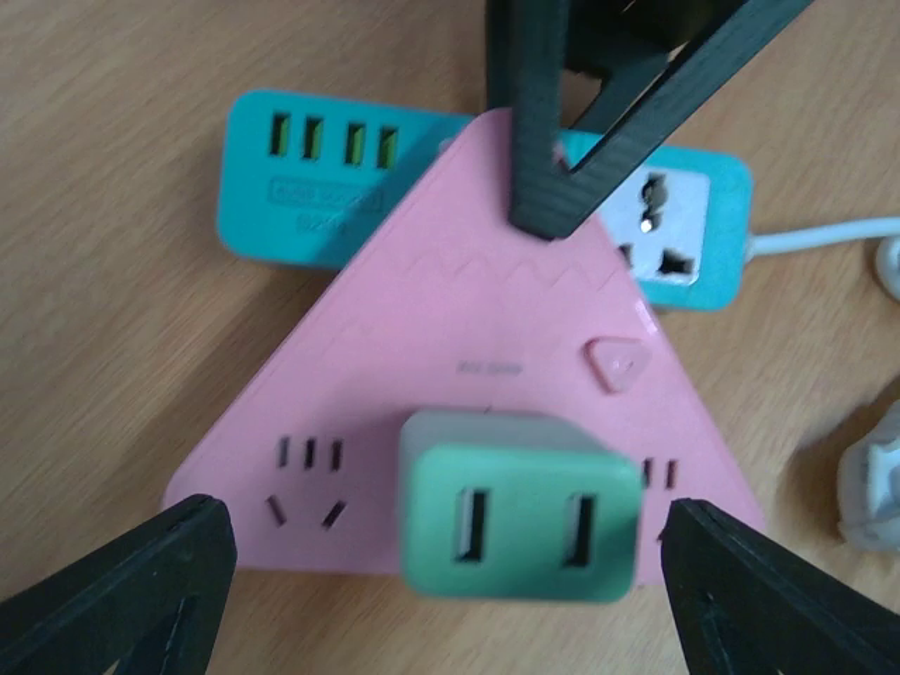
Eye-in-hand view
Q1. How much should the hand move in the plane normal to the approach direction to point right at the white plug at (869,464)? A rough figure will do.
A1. Right 13 cm, then down 4 cm

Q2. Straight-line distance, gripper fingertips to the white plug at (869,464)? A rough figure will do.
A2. 15 cm

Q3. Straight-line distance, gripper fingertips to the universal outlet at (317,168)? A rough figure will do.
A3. 11 cm

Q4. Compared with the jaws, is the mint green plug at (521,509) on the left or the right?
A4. Right

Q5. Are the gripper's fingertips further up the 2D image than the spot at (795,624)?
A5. Yes

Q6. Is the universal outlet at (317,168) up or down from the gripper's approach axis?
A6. Up

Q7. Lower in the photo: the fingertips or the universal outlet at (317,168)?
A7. The fingertips

